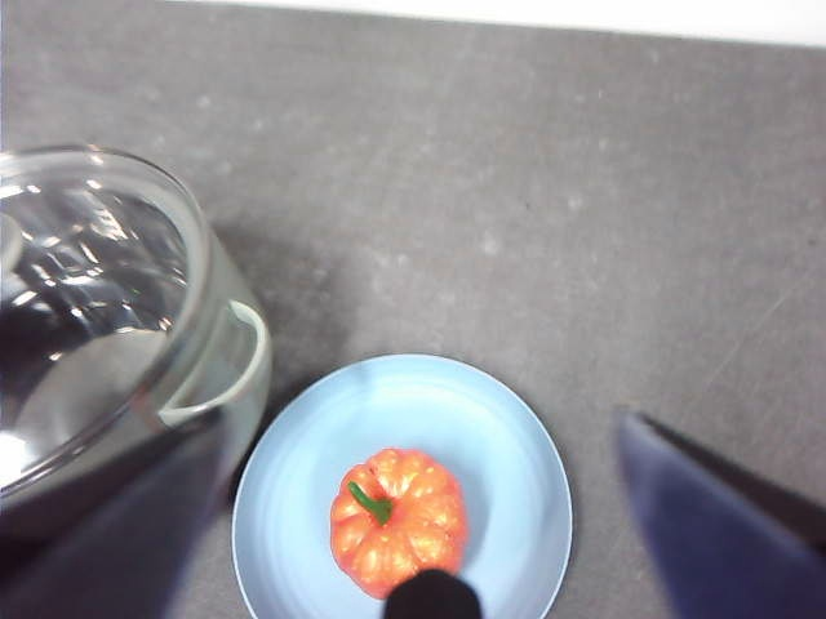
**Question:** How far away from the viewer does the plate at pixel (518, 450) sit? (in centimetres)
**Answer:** 37.7

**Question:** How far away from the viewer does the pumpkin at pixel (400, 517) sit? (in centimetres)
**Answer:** 30.8

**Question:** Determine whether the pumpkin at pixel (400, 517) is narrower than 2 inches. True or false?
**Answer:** False

